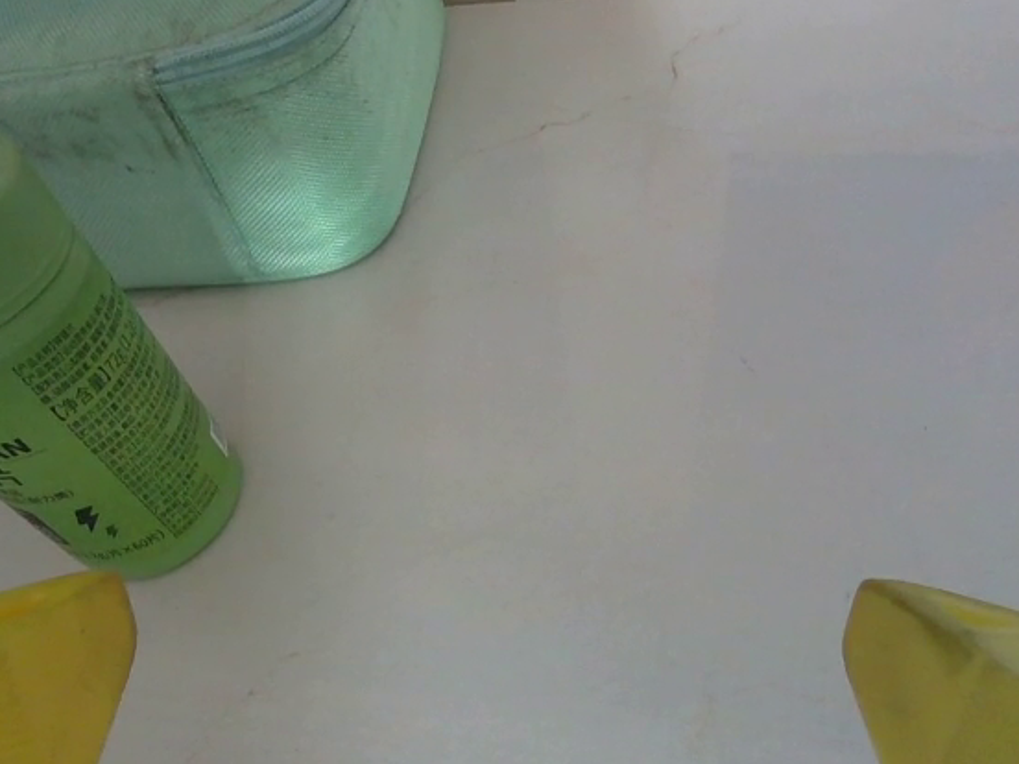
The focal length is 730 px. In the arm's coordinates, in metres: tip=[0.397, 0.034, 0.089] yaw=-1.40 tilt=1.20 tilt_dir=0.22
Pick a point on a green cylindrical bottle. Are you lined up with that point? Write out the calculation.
Green cylindrical bottle: pixel (61, 392)
Where the gripper would land if it went straight down: (539, 757)
Offset right in the picture: about -0.087 m
Offset up in the picture: about 0.053 m
Picture right, in the arm's axes = (cos(yaw), sin(yaw)) = (cos(-1.40), sin(-1.40)) = (0.170, -0.985)
Picture up, in the arm's axes = (-sin(yaw), cos(yaw)) = (0.985, 0.170)
Move = offset right * picture right + offset up * picture up = -0.087 * (0.170, -0.985) + 0.053 * (0.985, 0.170) = (0.037, 0.095) m
Target = tip + move = (0.397, 0.034) + (0.037, 0.095) = (0.434, 0.129) m
Length of the move = sqrt(0.037^2 + 0.095^2) = 0.102 m
Lined up (within 0.02 m)? 0.102 >= 0.02, so no
